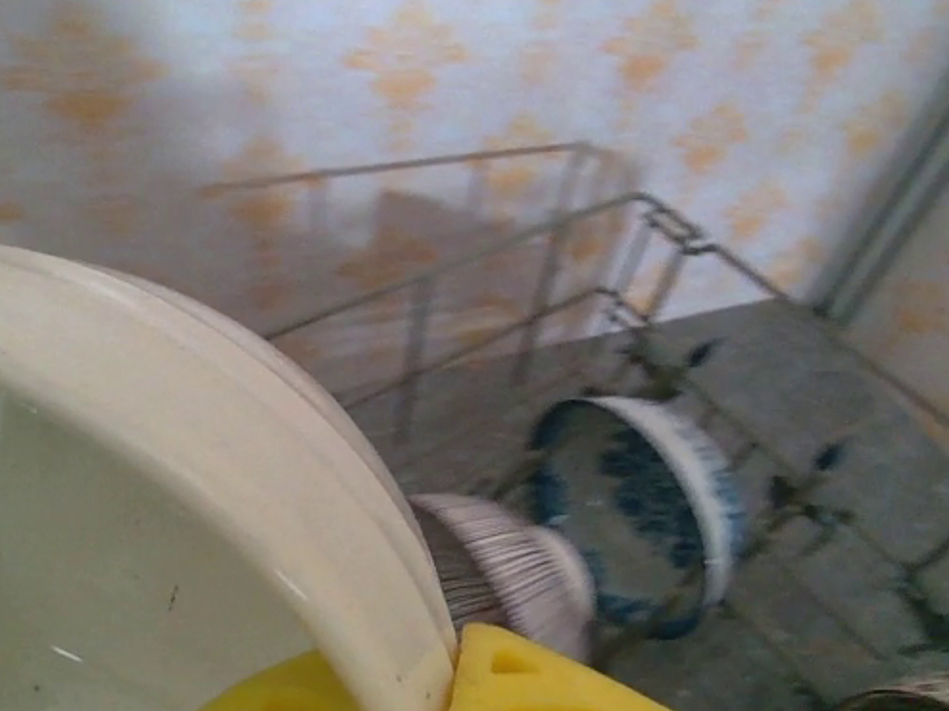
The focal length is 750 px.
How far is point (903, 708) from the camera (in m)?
0.288
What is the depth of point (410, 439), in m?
0.483
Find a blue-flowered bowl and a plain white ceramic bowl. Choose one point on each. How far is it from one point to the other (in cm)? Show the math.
Blue-flowered bowl: at (634, 485), depth: about 38.5 cm
Plain white ceramic bowl: at (62, 563), depth: about 12.2 cm
Difference in the image plane: about 16.2 cm
Depth difference = 38.5 - 12.2 = 26.3 cm
Total distance = sqrt(difference in the image plane^2 + depth difference^2) = sqrt(16.2^2 + 26.3^2) = 30.9 cm
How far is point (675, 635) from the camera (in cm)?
32.7
